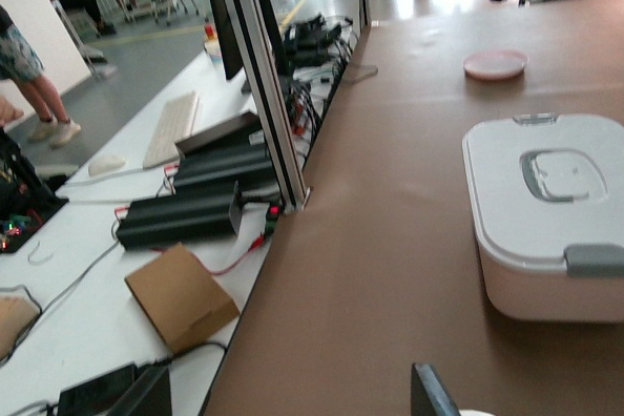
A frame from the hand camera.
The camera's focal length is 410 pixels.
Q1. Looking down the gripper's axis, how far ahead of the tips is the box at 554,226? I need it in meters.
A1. 0.330

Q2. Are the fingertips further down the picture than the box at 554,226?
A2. yes

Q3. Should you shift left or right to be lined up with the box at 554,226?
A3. right

